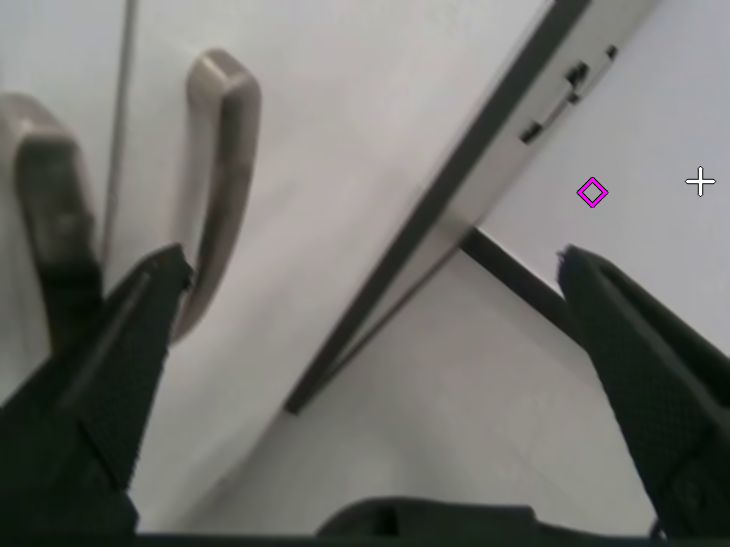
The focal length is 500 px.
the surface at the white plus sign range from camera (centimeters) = 87.7
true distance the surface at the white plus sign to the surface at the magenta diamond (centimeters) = 16.8
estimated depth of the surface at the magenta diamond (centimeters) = 96.7
